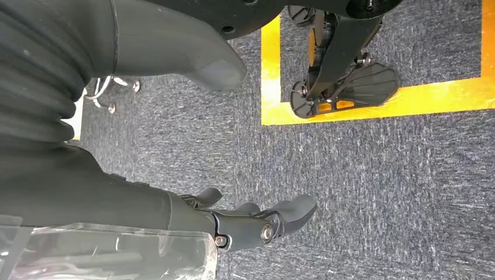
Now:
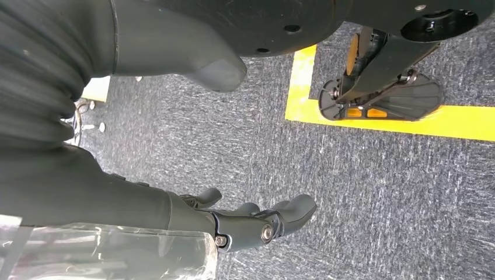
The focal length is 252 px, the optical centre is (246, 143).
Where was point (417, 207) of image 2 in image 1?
[397, 185]
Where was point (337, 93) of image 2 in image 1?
[305, 91]
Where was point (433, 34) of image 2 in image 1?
[373, 11]
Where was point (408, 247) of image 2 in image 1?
[397, 225]
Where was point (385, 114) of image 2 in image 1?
[352, 104]
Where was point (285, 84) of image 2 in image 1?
[257, 92]
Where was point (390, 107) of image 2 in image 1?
[355, 96]
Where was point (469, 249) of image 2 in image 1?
[450, 214]
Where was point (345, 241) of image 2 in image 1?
[339, 232]
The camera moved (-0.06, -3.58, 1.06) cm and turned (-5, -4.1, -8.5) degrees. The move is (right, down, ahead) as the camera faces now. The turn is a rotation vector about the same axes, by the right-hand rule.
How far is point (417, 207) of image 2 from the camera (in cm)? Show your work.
Same point in image 1: (397, 185)
Lens distortion: small
Without the rotation = (397, 185) rotated by (5, 4.1, 8.5) degrees = (413, 188)
Disparity in y = 188 - 207 = -19 px
Pixels from centre = 188 - 143 = 45 px
Depth = (focal length * move down - pixels from centre * move ahead) / disparity = (252 * (-3.58) - 45 * 1.06) / (-19) = (-902.16 - 47.7) / (-19) = -949.86 / (-19) = 50.0 cm
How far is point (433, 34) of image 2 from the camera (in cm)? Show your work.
Same point in image 1: (373, 11)
Lens distortion: small
Without the rotation = (373, 11) rotated by (5, 4.1, 8.5) degrees = (426, -1)
Disparity in y = -1 - 34 = -35 px
Pixels from centre = -1 - 143 = -144 px
Depth = (focal length * move down - pixels from centre * move ahead) / disparity = (252 * (-3.58) - (-144) * 1.06) / (-35) = (-902.16 - (-152.64)) / (-35) = -749.52 / (-35) = 21.4 cm
